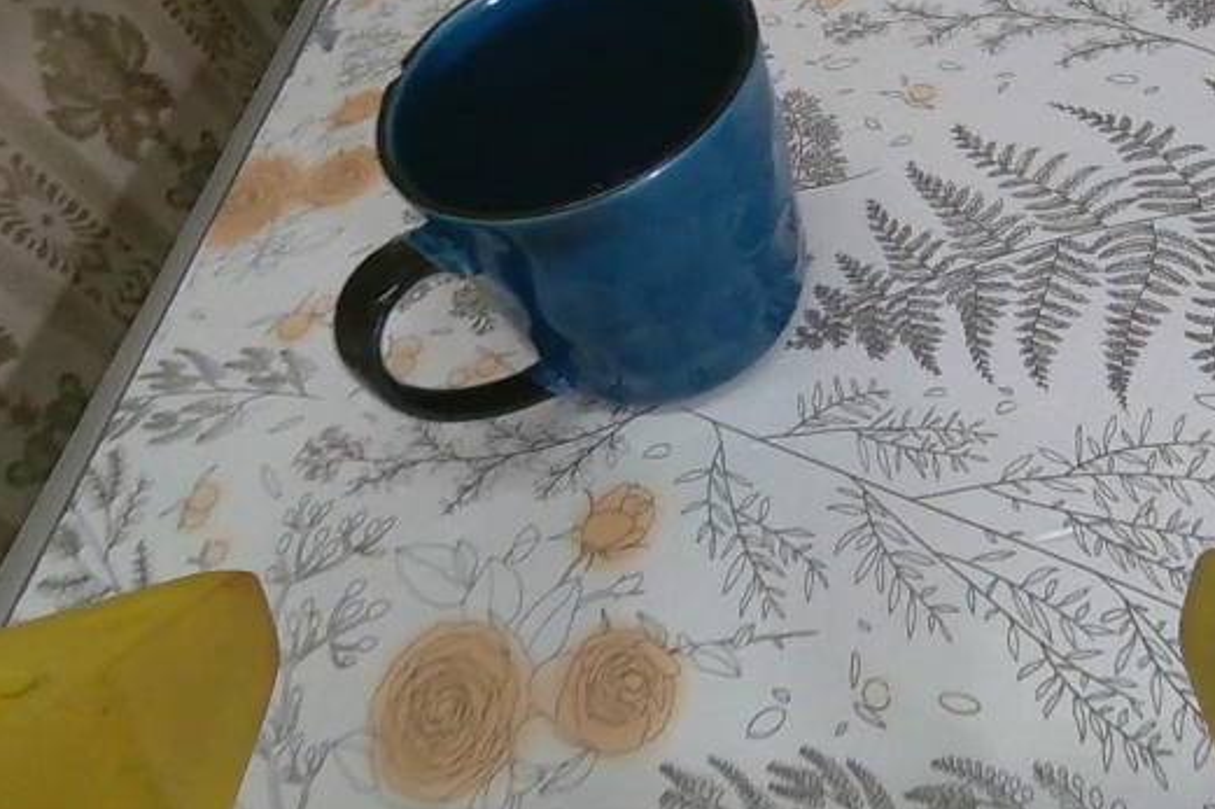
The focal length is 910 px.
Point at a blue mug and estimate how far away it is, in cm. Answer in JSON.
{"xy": [584, 143], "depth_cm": 24.9}
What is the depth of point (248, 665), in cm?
9.1
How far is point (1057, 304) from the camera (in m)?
0.231
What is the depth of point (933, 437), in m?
0.218
